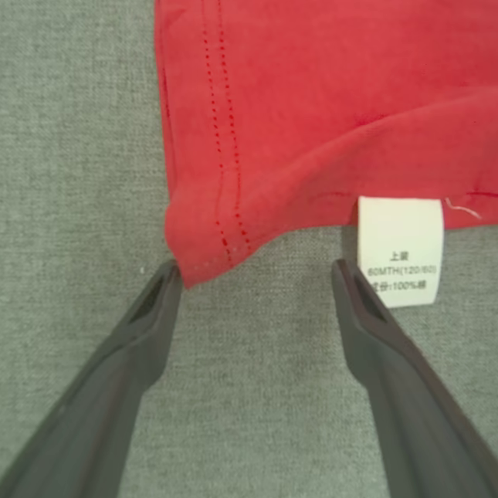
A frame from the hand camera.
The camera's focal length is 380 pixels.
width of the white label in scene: 2.4 centimetres
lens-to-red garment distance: 11.2 centimetres
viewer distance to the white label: 10.3 centimetres
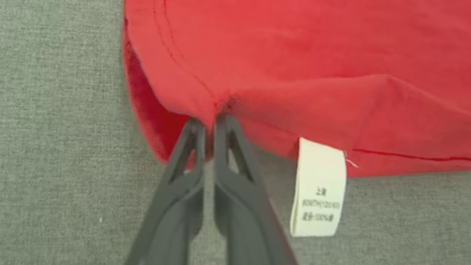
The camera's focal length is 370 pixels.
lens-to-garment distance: 19.6 centimetres
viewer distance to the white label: 12.6 centimetres
